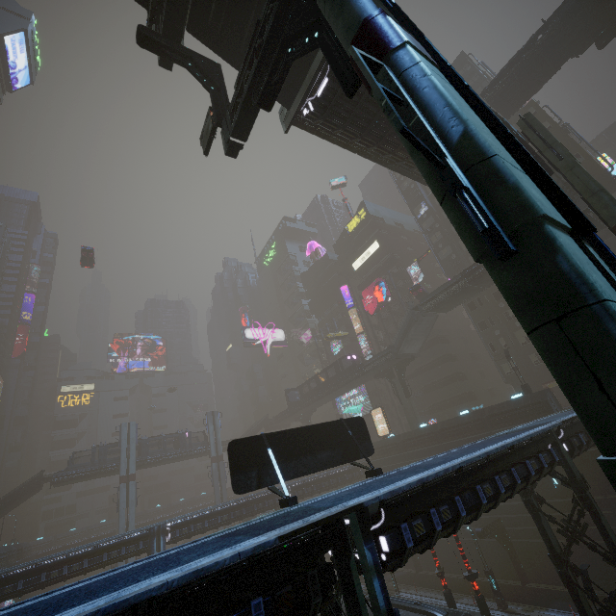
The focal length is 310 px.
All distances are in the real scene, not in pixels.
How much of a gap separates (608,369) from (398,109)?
3681 millimetres

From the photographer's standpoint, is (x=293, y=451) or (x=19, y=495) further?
(x=19, y=495)

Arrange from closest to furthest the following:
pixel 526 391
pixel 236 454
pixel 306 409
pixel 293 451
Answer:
pixel 236 454
pixel 293 451
pixel 526 391
pixel 306 409

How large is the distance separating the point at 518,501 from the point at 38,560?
132 feet

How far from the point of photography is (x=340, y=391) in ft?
173

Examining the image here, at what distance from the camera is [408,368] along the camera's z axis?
2004 inches

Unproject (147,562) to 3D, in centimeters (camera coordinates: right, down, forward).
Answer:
(-407, 646, 782)

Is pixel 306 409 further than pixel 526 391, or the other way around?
pixel 306 409

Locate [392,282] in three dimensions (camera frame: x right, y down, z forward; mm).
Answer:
(14432, -4371, 52781)

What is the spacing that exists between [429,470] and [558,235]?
9.93 metres

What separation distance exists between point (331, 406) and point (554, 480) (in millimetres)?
51280

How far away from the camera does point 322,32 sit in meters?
7.64

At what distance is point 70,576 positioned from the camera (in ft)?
81.8

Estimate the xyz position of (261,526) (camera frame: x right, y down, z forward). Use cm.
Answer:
(-127, 598, 841)

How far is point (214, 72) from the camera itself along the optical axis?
47.0 feet

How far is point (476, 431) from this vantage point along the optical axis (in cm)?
3136

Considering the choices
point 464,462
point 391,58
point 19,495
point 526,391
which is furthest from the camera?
point 19,495

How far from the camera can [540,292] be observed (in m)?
2.86

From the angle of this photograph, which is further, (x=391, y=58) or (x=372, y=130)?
(x=372, y=130)

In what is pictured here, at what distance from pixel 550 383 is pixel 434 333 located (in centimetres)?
1549

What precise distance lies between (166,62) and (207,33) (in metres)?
2.34

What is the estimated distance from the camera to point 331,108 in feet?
48.8

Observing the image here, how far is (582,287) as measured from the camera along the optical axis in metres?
2.66
